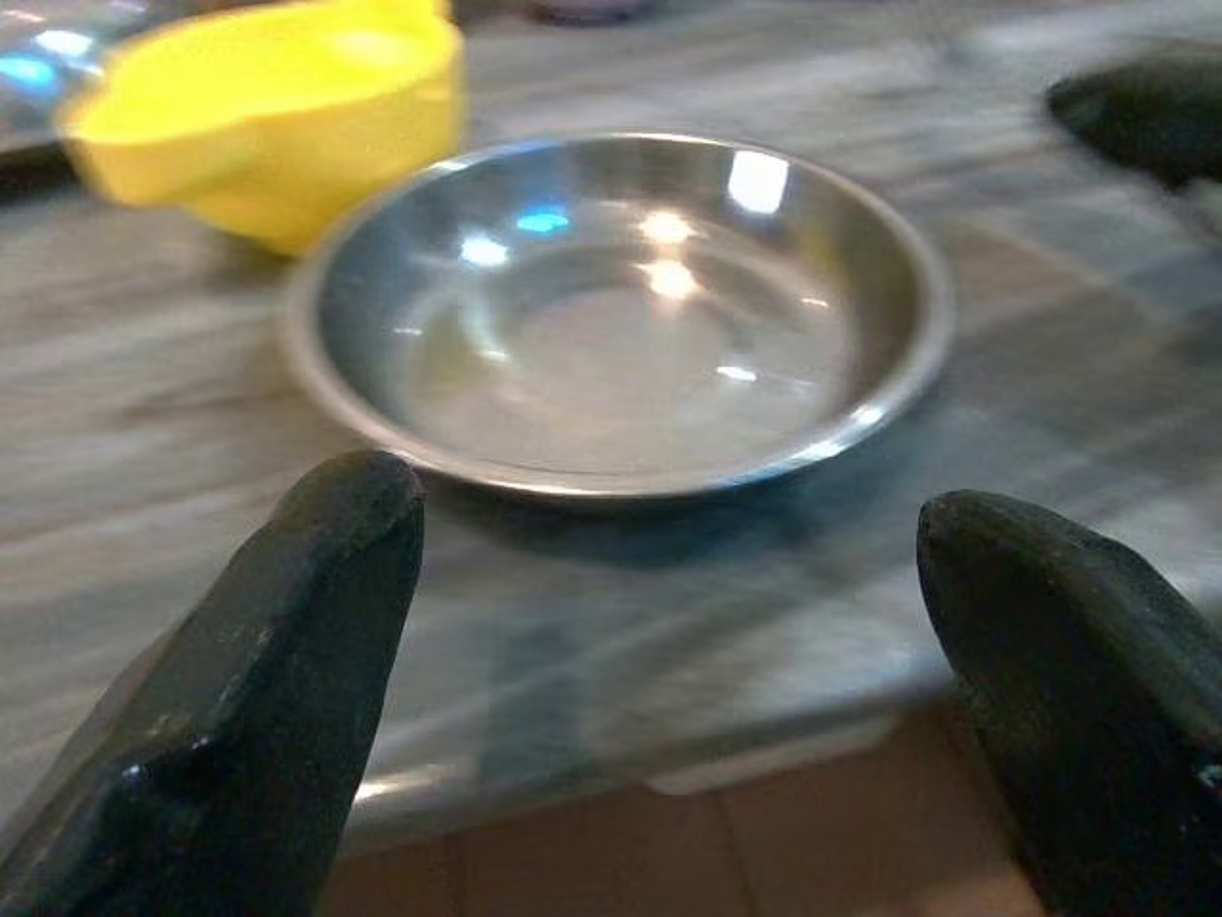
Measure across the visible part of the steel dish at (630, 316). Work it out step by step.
True span ≈ 15.6 cm
Opposite edges: (281, 316), (953, 316)
Apparent span = 953 - 281 = 672 px
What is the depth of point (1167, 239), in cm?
25.0
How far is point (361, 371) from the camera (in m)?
0.187
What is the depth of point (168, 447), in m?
0.193
